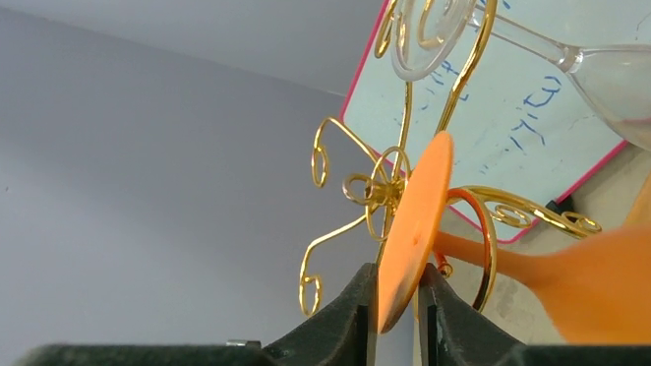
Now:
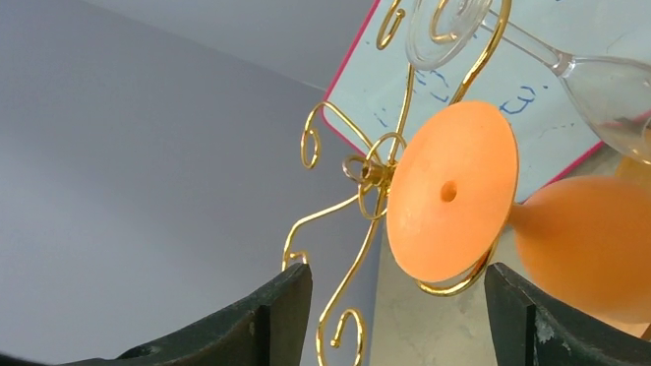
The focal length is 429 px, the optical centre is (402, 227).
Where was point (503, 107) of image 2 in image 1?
[527, 101]
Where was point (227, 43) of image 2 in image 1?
[249, 61]
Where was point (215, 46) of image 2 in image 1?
[238, 65]
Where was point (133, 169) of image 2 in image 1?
[168, 193]
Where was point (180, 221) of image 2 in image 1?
[216, 240]
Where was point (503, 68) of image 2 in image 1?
[524, 59]
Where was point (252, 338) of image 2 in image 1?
on the gripper
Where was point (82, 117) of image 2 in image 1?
[118, 147]
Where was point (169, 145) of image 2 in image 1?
[201, 166]
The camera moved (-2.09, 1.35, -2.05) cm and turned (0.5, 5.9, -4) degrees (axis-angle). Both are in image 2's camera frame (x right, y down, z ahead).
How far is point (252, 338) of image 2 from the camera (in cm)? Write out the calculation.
Match in image 1: it moves with the camera, so can't triangulate
Estimated depth ≈ 9.0 cm
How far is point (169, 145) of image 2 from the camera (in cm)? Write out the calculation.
Match in image 1: (201, 166)
Lens distortion: small
Corrected for the turn = (201, 166) rotated by (-0.5, -5.9, 4) degrees = (150, 150)
Parallax in x = 150 - 169 = -19 px
Pixels from centre = 150 - 402 = -252 px
Depth = (focal length * move right - pixels from centre * move ahead) / parallax = (429 * (-2.09) - (-252) * (-2.05)) / (-19) = (-896.61 - 516.6) / (-19) = -1413.21 / (-19) = 74.4 cm
